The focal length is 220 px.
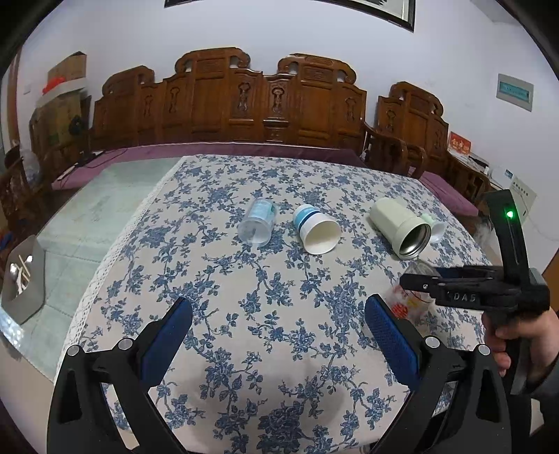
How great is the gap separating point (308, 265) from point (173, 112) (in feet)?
4.74

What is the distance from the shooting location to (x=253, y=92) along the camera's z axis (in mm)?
1157

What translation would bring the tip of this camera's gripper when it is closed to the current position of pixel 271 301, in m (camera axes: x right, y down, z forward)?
(-0.011, 0.059, 0.171)

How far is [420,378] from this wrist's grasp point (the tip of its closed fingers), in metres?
0.10

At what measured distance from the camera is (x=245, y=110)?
1.21m

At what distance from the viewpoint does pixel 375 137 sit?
1057 millimetres

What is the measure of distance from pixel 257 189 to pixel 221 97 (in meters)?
1.05

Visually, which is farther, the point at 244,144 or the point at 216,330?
the point at 244,144

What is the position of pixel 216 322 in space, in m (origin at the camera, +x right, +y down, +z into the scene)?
(-0.084, 0.114, 0.265)

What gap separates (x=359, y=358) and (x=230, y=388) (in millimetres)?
168

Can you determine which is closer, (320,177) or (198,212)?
(198,212)

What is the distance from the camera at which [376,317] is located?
0.338 feet

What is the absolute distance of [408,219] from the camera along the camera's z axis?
363 mm

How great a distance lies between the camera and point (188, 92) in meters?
1.12

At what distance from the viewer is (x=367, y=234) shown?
1.474 feet

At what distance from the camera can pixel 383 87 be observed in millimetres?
1136

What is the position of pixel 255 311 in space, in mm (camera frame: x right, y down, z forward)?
(-33, 104, 286)

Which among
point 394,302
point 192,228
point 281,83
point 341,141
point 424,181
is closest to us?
point 394,302

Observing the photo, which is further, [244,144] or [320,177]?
[244,144]

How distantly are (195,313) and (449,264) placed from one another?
1.787ft

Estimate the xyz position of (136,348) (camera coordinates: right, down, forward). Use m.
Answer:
(-0.058, 0.045, 0.065)

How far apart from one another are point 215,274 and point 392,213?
14.19 inches

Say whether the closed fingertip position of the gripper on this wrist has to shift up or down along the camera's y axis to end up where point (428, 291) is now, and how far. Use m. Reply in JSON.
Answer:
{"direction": "down", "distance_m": 0.019}

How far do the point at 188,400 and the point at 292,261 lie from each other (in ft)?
0.89

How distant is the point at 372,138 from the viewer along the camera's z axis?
1109 mm

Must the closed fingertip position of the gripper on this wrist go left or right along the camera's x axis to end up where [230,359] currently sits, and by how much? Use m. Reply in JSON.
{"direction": "left", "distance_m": 0.060}

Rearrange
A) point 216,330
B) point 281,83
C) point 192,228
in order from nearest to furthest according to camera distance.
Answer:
point 216,330, point 192,228, point 281,83
